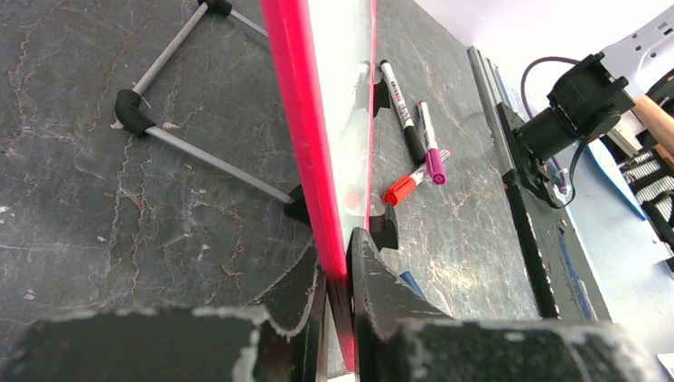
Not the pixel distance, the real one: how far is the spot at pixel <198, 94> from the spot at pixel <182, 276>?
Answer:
approx. 0.118 m
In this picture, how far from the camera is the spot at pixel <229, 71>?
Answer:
approx. 0.269 m
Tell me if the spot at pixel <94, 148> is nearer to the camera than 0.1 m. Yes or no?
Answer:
no
